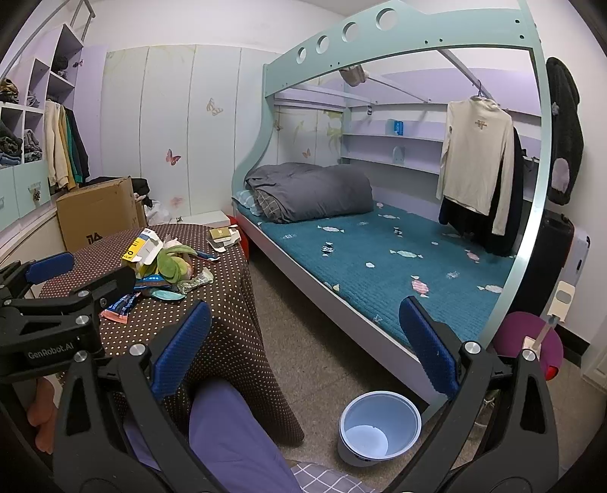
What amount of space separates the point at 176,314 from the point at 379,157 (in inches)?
80.95

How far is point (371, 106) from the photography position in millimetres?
1933

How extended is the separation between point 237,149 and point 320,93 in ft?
3.177

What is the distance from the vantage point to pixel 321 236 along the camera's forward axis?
133.7 centimetres

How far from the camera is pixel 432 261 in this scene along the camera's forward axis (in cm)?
104.9

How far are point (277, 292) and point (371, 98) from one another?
6.183ft

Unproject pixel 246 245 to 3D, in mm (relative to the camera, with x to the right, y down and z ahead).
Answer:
(-453, 96, 1761)

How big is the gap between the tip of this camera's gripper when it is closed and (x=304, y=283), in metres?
0.955

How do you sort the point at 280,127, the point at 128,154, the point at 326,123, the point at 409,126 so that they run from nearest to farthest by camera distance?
the point at 128,154 → the point at 409,126 → the point at 280,127 → the point at 326,123

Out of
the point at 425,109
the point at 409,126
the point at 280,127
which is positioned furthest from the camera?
the point at 280,127

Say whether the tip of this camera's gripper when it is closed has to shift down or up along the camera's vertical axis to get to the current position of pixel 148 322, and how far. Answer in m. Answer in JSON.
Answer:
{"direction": "down", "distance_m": 0.102}

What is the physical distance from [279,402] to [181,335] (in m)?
0.545

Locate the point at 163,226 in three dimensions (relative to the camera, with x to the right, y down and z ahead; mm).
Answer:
(-466, -22, 667)

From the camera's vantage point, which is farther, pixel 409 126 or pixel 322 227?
pixel 409 126

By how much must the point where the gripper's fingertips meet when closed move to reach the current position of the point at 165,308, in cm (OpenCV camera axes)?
(-23.3, 8.7, 19.4)

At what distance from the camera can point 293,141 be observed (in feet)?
6.767

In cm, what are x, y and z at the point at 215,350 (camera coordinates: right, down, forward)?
(-16.7, 21.6, 37.1)

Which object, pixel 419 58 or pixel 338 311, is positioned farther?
pixel 419 58

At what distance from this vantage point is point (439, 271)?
3.131 feet

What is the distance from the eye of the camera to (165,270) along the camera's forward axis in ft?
1.185

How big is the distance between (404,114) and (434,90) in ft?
1.190

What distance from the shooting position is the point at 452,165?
1.025 meters

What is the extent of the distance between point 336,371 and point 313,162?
186.4cm

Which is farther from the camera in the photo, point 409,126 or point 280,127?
point 280,127

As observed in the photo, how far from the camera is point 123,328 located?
0.258m

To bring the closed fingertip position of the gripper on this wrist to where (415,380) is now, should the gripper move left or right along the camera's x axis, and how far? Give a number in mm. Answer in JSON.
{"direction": "right", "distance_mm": 332}

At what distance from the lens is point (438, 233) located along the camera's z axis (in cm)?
139.8
